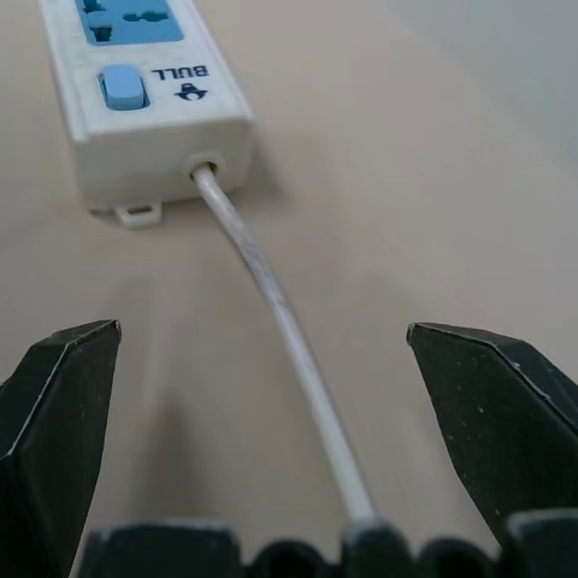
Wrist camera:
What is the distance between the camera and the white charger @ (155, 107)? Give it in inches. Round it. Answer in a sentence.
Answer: Along the camera's viewing axis, the white charger @ (155, 107) is 6in out.
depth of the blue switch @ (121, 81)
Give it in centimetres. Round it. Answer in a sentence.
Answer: From the viewpoint of this photo, the blue switch @ (121, 81) is 15cm away.
